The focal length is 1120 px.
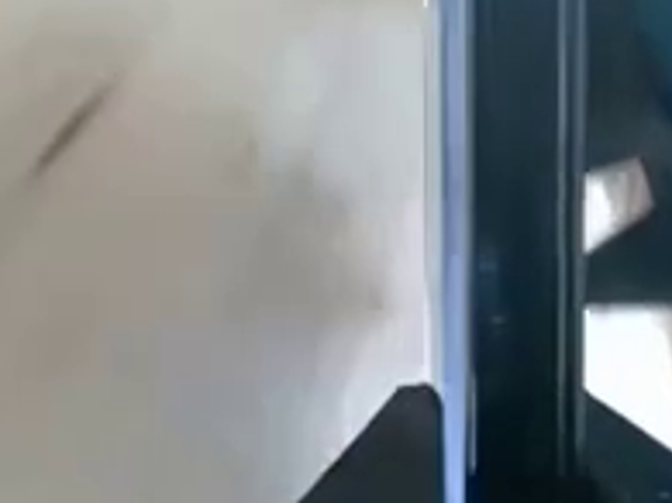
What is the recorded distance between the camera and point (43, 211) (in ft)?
0.575

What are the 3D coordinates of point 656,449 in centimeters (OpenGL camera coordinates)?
(2.6, -1.6, -8.9)

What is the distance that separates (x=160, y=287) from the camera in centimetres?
20.0

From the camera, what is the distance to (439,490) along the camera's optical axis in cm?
8.1

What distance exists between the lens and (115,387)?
0.614ft

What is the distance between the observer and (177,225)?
20.5cm

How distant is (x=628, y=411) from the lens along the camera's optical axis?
18.25 inches

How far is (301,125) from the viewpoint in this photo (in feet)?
0.820

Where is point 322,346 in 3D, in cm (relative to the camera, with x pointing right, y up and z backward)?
(-0.3, -2.1, -24.9)

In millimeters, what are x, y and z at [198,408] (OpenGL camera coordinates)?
(-25, -29, -207)

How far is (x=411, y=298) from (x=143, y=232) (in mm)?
109

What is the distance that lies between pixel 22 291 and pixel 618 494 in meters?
0.113

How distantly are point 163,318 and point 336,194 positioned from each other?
72mm

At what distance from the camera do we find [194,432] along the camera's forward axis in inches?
8.07

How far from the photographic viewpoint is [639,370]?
1.592 ft
